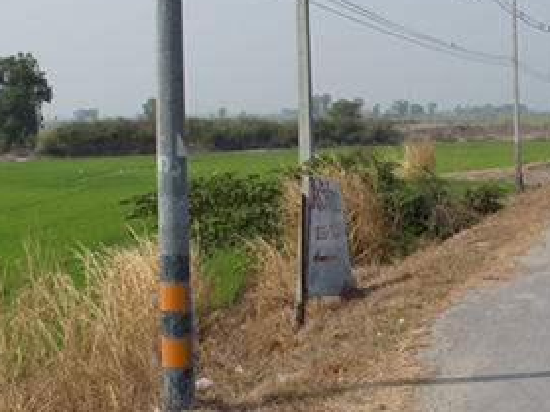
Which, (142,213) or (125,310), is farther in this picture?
(142,213)

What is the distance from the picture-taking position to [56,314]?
27.5 feet

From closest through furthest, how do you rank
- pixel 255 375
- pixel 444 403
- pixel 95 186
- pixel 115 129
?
pixel 444 403 < pixel 255 375 < pixel 95 186 < pixel 115 129

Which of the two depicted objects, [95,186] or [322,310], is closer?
[322,310]

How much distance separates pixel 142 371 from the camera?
8.28 meters

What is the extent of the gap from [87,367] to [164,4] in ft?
11.2

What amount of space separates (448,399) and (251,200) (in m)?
8.22

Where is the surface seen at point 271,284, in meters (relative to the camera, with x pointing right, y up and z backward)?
(-0.04, -0.98, -11.27)

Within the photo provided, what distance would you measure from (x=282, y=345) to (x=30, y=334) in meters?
2.47

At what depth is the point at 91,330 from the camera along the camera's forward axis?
8.62 meters

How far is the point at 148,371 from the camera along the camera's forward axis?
27.3ft

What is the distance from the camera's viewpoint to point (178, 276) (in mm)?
5847

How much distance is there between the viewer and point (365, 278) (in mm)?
11945

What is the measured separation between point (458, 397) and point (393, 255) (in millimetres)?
9130

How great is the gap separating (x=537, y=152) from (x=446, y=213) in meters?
37.7

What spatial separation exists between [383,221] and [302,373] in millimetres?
8305

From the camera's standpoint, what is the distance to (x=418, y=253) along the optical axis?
46.9 feet

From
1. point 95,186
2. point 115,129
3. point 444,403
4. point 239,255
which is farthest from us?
point 115,129

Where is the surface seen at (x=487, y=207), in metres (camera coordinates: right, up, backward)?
(4.40, -0.04, -18.33)

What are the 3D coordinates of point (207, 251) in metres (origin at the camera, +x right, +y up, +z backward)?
(-0.97, -0.68, -13.53)

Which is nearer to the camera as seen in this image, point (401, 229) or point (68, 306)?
point (68, 306)

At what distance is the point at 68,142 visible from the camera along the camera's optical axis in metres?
77.7

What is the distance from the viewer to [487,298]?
9.09 metres
